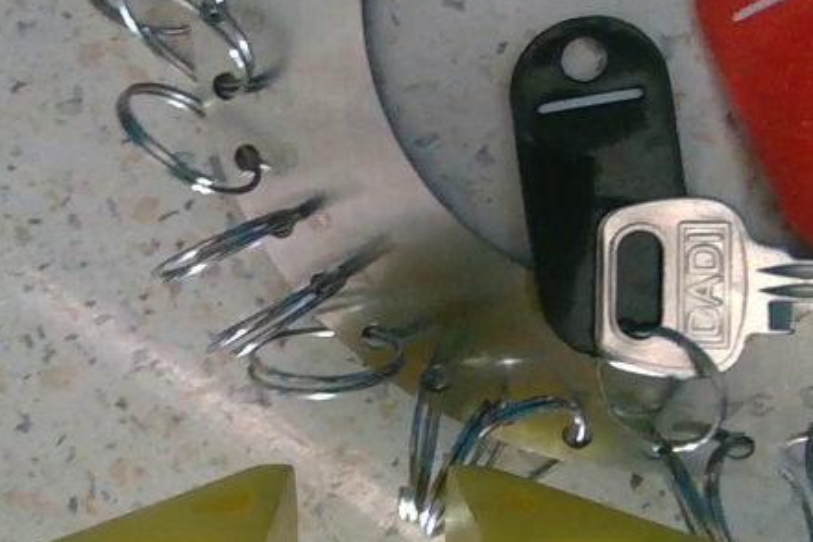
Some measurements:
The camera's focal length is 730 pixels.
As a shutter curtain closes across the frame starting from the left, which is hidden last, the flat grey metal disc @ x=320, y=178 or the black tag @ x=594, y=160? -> the black tag
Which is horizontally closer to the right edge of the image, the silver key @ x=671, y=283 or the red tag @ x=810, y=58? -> the red tag
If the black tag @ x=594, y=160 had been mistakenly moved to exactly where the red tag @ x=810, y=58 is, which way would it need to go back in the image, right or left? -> left
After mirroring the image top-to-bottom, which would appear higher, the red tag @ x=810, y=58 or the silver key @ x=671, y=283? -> the silver key
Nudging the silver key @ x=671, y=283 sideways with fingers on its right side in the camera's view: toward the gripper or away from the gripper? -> toward the gripper
